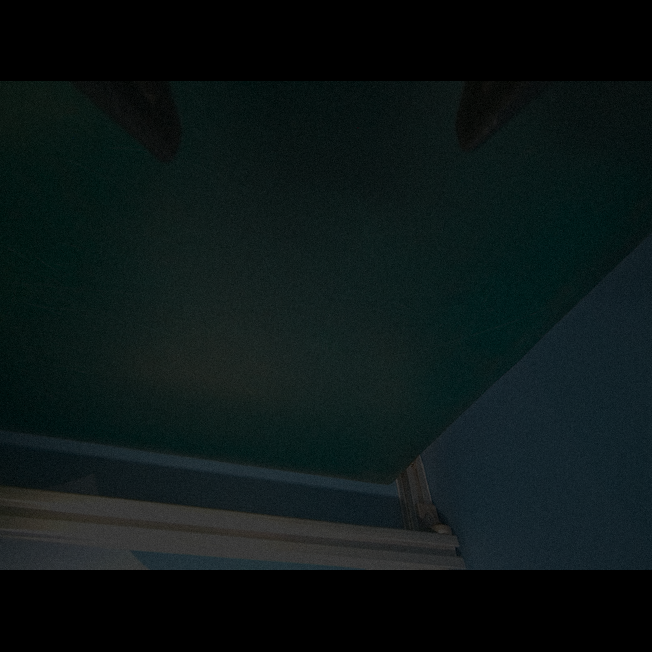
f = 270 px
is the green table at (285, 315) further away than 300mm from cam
No
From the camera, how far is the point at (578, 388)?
238mm
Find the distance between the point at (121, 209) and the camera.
159mm
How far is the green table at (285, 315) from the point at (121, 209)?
119mm
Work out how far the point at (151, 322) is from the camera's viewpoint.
211mm
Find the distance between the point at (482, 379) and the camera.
252mm
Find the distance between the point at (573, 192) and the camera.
156mm
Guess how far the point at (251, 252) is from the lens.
176mm
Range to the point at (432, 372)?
247mm
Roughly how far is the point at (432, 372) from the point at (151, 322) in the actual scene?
237mm
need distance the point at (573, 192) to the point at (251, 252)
194mm
